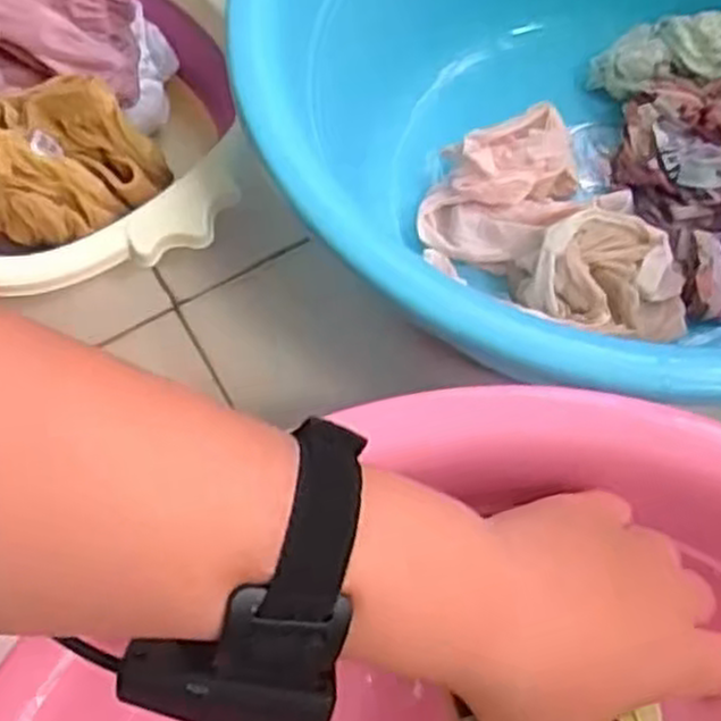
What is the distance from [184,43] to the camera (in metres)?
0.63

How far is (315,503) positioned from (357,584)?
2.6 centimetres

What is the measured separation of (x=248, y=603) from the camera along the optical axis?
0.797 ft

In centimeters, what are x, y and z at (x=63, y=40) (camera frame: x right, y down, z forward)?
(-18.3, -19.7, 55.3)

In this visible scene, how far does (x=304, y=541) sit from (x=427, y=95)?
1.515 ft

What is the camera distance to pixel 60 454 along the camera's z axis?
218 millimetres

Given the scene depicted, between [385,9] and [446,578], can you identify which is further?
[385,9]

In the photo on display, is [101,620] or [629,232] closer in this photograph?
[101,620]

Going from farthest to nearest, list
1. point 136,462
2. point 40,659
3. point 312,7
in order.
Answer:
point 312,7 > point 40,659 > point 136,462

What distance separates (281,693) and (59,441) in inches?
4.79

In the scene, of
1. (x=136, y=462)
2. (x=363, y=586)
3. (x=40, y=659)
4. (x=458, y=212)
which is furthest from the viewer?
(x=458, y=212)

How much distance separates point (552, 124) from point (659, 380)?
272 mm

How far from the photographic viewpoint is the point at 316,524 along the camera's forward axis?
0.25 meters

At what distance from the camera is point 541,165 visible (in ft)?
1.86

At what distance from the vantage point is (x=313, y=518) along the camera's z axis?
0.25 m

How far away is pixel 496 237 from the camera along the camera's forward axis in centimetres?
56.4

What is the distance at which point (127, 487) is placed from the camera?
0.22m

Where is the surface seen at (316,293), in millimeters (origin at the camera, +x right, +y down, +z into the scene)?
(-32, -48, 632)

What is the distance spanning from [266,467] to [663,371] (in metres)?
0.20

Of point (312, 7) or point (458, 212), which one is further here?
point (458, 212)

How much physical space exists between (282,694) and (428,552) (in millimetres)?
71

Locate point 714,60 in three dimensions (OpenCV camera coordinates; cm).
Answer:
(23.6, -20.0, 58.6)

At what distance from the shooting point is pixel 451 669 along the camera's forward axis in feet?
0.89
